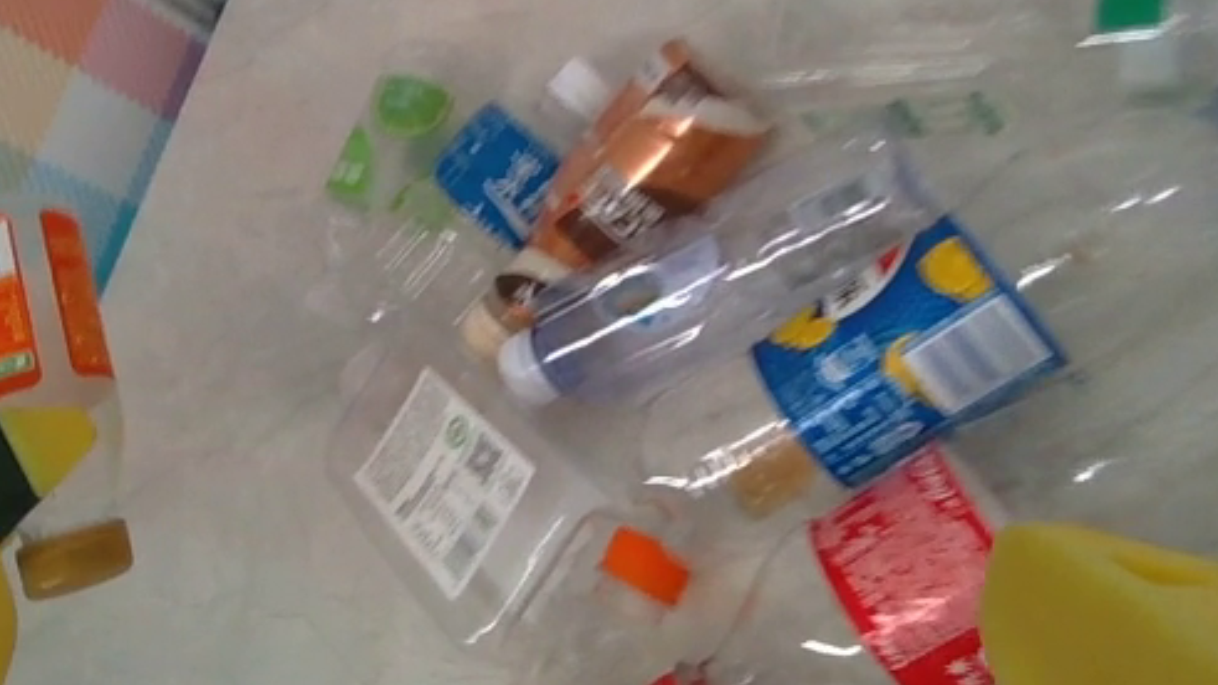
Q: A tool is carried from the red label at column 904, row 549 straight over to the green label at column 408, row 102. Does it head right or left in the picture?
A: Left
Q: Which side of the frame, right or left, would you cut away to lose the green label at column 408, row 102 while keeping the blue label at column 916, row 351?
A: Left
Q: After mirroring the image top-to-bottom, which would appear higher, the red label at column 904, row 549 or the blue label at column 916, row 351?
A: The red label
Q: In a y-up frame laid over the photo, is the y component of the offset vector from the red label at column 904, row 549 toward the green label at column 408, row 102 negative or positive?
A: Positive
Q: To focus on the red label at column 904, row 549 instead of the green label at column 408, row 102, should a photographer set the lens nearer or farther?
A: Nearer
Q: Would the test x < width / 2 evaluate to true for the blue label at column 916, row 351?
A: No
